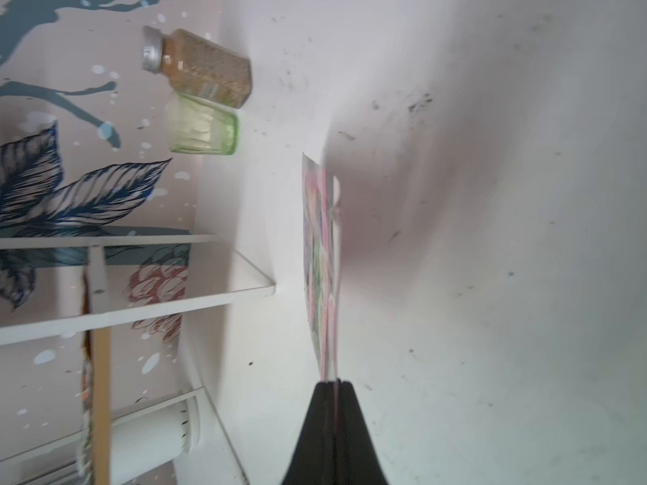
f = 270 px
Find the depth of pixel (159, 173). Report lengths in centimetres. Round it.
The depth is 55cm.
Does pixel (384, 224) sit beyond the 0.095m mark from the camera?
Yes.
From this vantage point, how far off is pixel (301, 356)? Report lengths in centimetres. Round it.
Close to 28cm.
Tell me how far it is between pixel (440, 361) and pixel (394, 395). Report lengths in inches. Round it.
I get 2in.
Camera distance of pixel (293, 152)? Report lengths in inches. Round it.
Depth: 11in.
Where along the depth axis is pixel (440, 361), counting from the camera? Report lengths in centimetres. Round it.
I'd say 17cm.
